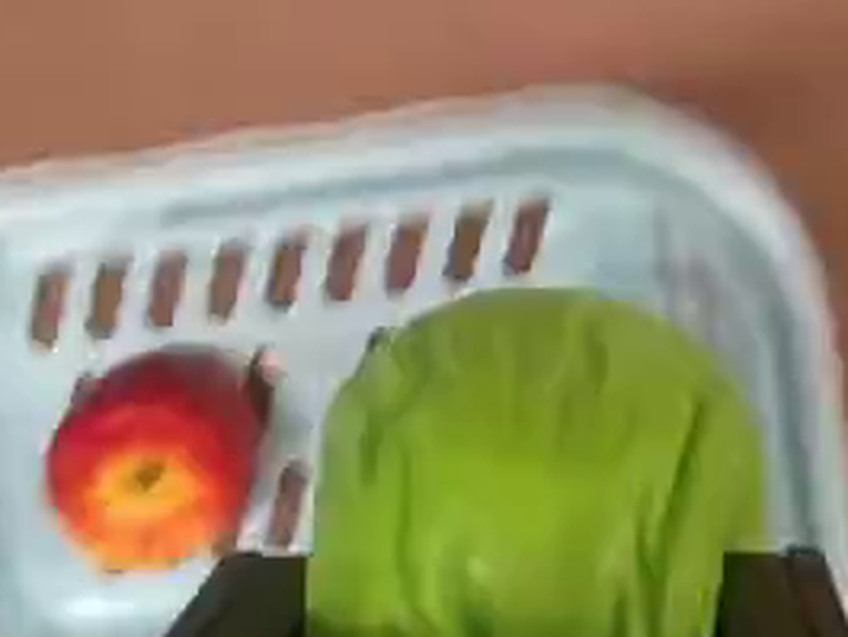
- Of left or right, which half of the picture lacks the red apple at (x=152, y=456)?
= right
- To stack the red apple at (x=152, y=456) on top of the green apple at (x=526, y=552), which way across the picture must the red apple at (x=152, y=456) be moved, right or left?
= right
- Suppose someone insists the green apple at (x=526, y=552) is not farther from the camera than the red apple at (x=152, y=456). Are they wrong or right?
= right
